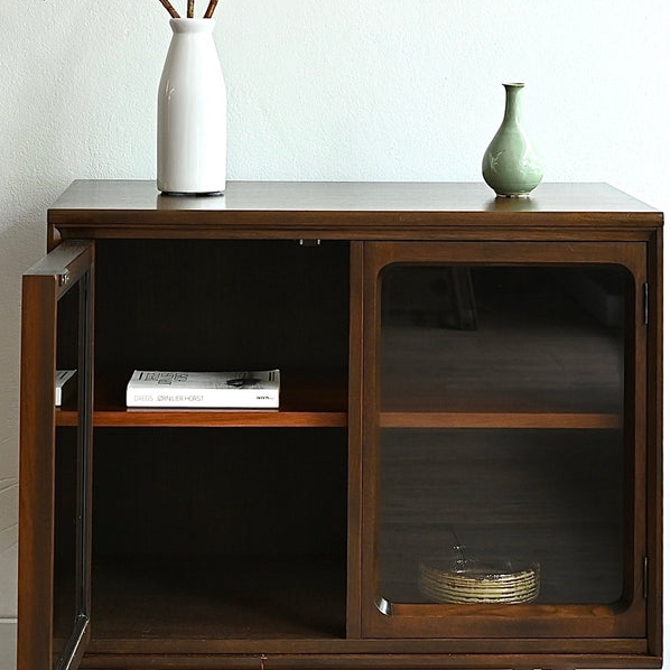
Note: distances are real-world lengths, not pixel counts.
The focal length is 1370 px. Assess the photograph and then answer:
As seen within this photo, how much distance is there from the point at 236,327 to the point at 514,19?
61cm

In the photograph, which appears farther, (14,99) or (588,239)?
(14,99)

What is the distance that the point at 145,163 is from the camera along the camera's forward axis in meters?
2.03

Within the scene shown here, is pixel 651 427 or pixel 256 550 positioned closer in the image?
pixel 651 427

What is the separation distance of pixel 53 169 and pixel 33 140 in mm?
51

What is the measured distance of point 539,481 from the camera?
1.71 meters

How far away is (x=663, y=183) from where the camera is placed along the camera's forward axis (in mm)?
2057

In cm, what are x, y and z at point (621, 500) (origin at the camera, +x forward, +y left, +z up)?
(171, -36, -21)

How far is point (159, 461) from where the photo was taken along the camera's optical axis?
2.01 meters

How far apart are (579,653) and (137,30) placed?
1.07 meters

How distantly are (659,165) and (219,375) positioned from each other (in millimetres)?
754

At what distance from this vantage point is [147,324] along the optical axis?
1946mm

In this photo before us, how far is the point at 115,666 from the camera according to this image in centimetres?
170

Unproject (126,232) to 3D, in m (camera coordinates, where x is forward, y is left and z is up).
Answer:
(1.64, 0.25, 0.12)

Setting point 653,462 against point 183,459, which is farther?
point 183,459

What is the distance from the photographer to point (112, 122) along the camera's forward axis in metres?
2.03

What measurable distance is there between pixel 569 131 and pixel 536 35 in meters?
0.15

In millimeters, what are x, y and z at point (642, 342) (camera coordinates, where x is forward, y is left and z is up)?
(1668, -375, -9)

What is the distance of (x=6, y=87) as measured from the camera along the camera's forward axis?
202cm

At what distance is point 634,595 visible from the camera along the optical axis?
1.70 m

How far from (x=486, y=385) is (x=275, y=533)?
1.61ft
